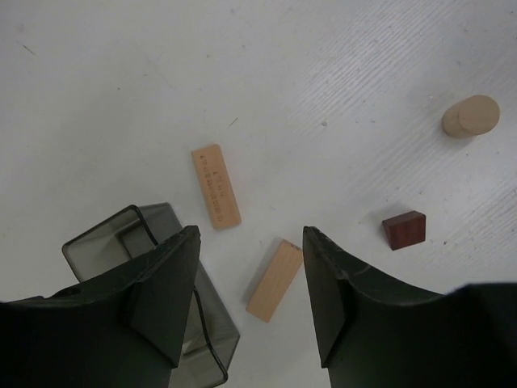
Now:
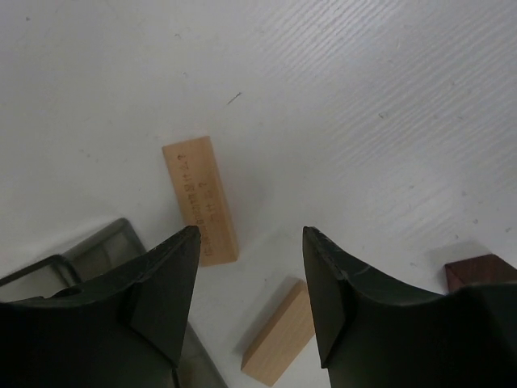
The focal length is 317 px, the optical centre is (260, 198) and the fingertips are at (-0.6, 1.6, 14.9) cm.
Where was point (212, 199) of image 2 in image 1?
[221, 182]
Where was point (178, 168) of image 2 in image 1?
[200, 163]
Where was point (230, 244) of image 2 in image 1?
[234, 213]
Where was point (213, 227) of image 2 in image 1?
[222, 200]
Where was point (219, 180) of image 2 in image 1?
[226, 171]
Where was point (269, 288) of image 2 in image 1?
[263, 246]
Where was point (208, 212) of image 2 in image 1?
[219, 190]
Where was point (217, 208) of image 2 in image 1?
[225, 188]
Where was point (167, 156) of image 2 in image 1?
[193, 156]
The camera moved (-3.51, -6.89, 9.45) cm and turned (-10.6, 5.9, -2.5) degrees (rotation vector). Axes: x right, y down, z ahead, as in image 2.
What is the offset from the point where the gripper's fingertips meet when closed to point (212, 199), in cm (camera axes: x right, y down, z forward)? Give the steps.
In image 1: (221, 182)
Lens distortion: small
With the camera's turn undone = (221, 182) rotated by (10.6, -5.9, 2.5) degrees = (188, 119)
Shift in y = 119 - 199 = -80 px
Pixels from centre = 119 - 198 = -79 px
Depth = (focal length × move down - pixels from centre × move ahead) / shift = (317 × (-6.89) - (-79) × 9.45) / (-80) = (-2184.13 - (-746.55)) / (-80) = -1437.58 / (-80) = 18.0 cm
Right of the camera = (x - centre x) × depth / focal length = (212 - 260) × 18.0 / 317 = -2.7 cm
Down from the camera = (y - centre y) × depth / focal length = (199 - 198) × 18.0 / 317 = 0.1 cm
From the fingertips = (right, down, depth) - fingertips = (-2.7, 0.1, 18.0) - (-0.6, 1.6, 14.9) = (-2.1, -1.5, 3.1) cm
Is that point where the fingertips would close? no
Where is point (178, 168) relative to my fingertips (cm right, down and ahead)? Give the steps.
In image 1: (200, 163)
Lens distortion: small
With the camera's turn undone = (200, 163) rotated by (10.6, -5.9, 2.5) degrees = (165, 96)
Shift in y = 96 - 168 = -72 px
Pixels from centre = 96 - 198 = -102 px
Depth = (focal length × move down - pixels from centre × move ahead) / shift = (317 × (-6.89) - (-102) × 9.45) / (-72) = (-2184.13 - (-963.9)) / (-72) = -1220.23 / (-72) = 16.9 cm
Right of the camera = (x - centre x) × depth / focal length = (178 - 260) × 16.9 / 317 = -4.4 cm
Down from the camera = (y - centre y) × depth / focal length = (168 - 198) × 16.9 / 317 = -1.6 cm
From the fingertips = (right, down, depth) - fingertips = (-4.4, -1.6, 16.9) - (-0.6, 1.6, 14.9) = (-3.8, -3.2, 2.0) cm
Is that point where the fingertips would close? no
